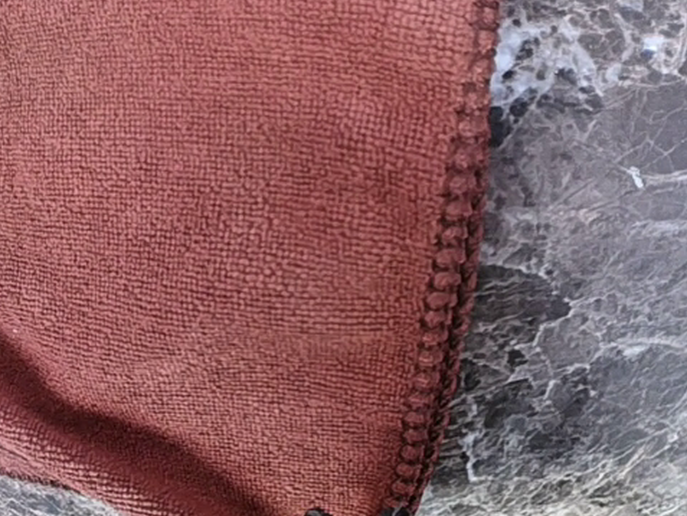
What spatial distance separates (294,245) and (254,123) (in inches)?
0.90

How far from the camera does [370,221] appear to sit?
0.085m

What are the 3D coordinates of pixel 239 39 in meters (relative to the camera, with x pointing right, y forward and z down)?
(-0.017, 0.076, -0.036)

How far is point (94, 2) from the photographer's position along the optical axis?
75 mm

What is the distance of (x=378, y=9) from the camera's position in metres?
0.069

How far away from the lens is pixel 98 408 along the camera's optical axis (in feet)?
0.332

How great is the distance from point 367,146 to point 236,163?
2.3 centimetres

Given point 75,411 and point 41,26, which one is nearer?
point 41,26

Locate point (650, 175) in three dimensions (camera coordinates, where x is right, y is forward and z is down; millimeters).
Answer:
(63, 87, -18)

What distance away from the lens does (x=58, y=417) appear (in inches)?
3.91

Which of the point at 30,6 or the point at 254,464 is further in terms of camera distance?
the point at 254,464

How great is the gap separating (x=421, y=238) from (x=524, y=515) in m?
0.084

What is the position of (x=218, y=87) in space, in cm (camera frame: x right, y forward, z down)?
(-2.2, 8.0, -3.0)

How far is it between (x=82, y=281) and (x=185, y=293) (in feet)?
0.080

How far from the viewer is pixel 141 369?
98mm

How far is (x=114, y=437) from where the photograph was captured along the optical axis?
0.102m

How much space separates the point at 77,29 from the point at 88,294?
0.177 feet

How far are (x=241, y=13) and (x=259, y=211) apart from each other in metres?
0.035

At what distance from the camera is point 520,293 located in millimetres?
96

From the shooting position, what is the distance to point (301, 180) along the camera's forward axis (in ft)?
0.277

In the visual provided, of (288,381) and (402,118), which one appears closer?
(402,118)
